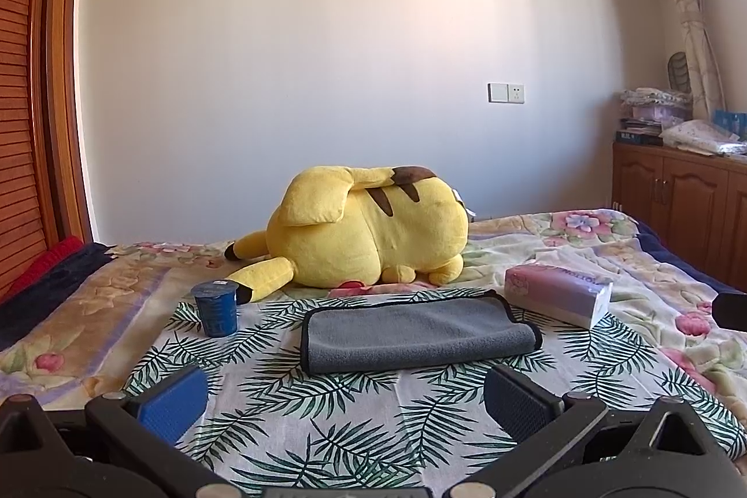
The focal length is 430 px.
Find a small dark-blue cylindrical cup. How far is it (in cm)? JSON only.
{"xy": [214, 297], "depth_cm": 53.7}
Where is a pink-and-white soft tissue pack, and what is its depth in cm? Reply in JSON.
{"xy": [564, 295], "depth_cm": 53.6}
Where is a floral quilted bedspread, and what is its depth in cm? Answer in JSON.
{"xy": [82, 352], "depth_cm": 50.8}
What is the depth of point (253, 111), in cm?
160.9
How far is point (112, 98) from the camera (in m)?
1.54
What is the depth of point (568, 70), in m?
1.57
